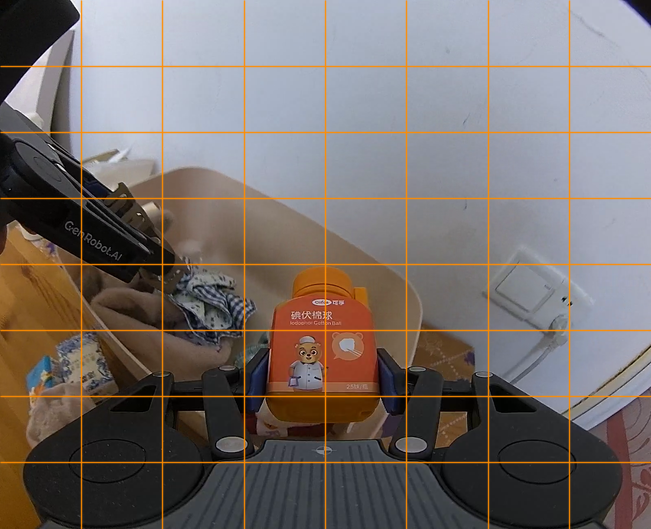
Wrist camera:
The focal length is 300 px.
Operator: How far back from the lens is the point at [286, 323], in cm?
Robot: about 12.1 cm
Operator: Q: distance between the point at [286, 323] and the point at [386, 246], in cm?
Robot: about 28.6 cm
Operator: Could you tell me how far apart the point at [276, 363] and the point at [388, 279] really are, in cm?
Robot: about 20.0 cm
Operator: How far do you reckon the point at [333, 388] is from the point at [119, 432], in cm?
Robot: about 7.4 cm
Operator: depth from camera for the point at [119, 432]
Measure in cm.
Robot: about 5.1 cm
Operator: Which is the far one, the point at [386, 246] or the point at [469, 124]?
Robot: the point at [386, 246]
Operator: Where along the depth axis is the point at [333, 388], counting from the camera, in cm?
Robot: about 10.6 cm
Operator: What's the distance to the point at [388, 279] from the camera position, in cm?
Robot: about 29.3 cm
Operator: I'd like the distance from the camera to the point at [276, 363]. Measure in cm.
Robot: about 11.2 cm
